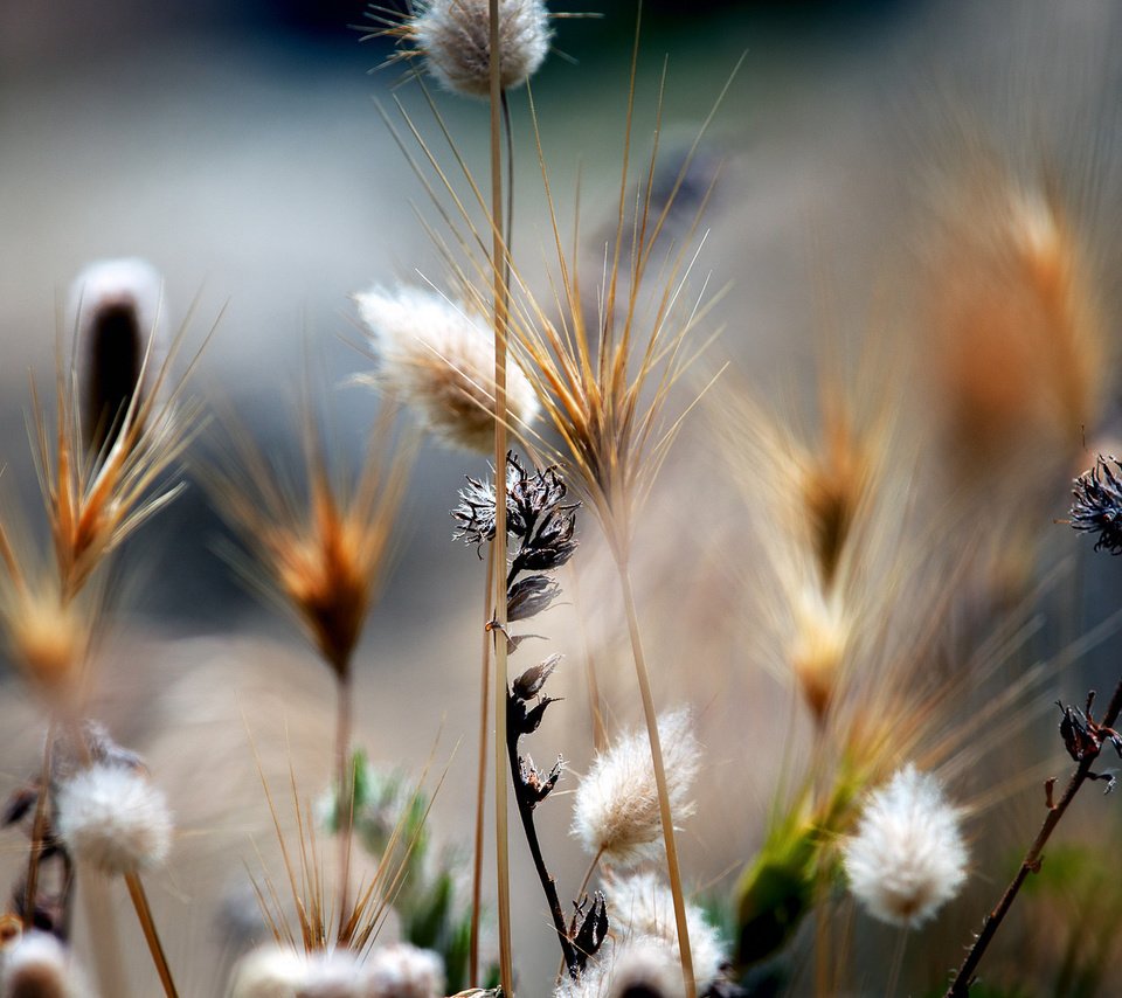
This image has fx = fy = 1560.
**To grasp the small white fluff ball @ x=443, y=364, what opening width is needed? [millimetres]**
13 millimetres or so.

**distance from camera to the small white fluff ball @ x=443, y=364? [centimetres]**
Maybe 18.3 centimetres.

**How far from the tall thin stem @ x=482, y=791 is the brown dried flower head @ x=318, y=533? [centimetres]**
Roughly 4.2 centimetres in a straight line.

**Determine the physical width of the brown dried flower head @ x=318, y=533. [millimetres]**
Somewhere near 20 millimetres.

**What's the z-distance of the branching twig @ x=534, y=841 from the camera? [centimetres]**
Somewhere near 17.0 centimetres.

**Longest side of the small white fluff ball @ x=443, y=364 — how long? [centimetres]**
Probably 2.4 centimetres.

